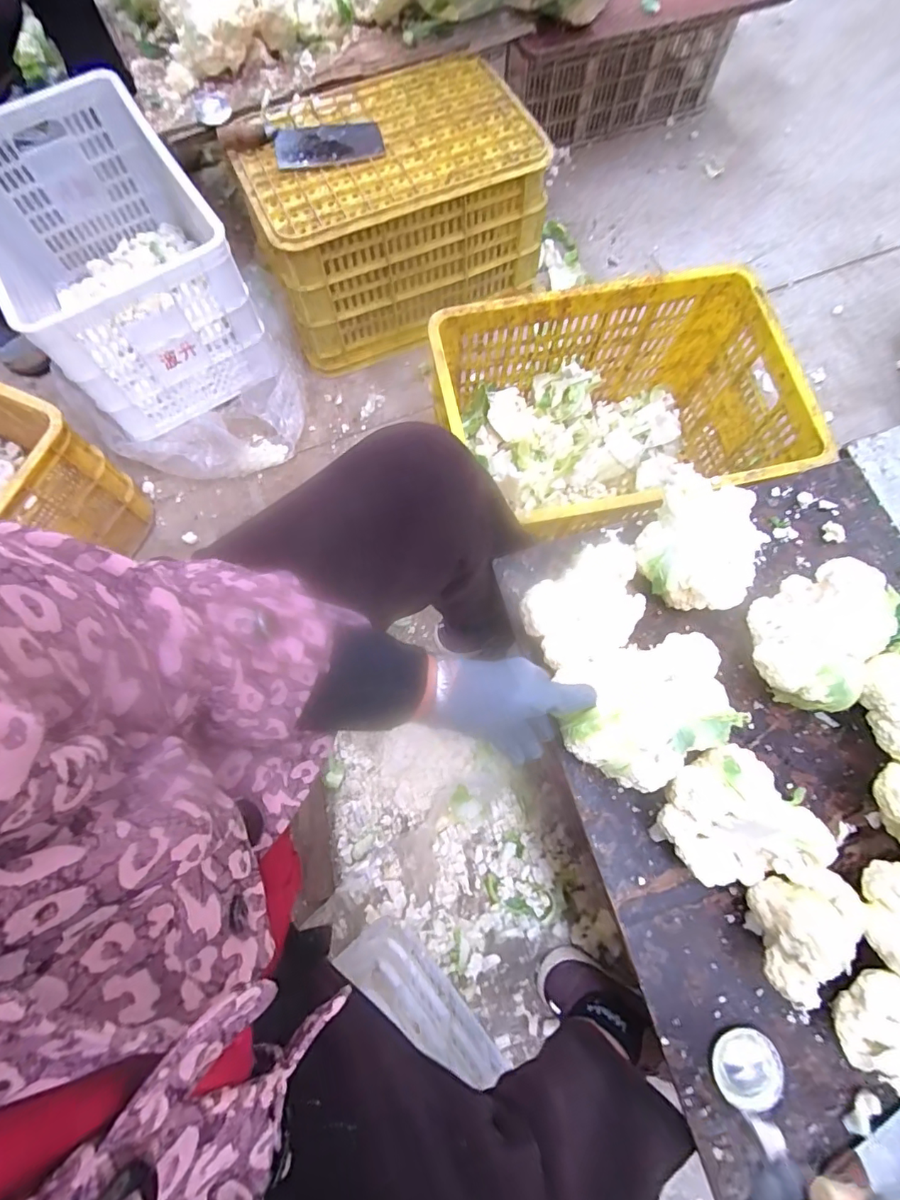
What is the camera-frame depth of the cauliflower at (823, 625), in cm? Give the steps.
Edge pixels: (835, 558), (834, 712)
Physical span across the view ≈ 17.3 cm
Span in pixels = √((835 − 834)² + (712 − 558)²) = 154 px
Focal length ≈ 510 px
Depth = focal length × physical span ÷ span in pixels = 510 × 17.3 ÷ 154 = 57.3 cm
